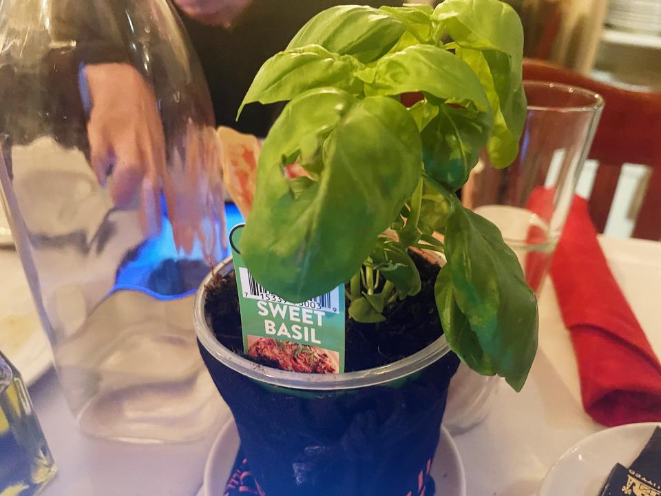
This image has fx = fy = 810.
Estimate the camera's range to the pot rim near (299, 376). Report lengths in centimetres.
The camera is 31.7 centimetres from the pot rim near (299, 376).
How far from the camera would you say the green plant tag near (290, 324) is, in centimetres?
Its depth is about 32.8 centimetres.
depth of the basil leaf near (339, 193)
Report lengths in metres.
About 0.259 metres.
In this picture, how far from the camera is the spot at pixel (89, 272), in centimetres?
Approximately 48.6 centimetres.
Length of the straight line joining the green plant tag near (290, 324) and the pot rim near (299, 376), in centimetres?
roughly 2.3 centimetres
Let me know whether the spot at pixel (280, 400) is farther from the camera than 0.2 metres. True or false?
true
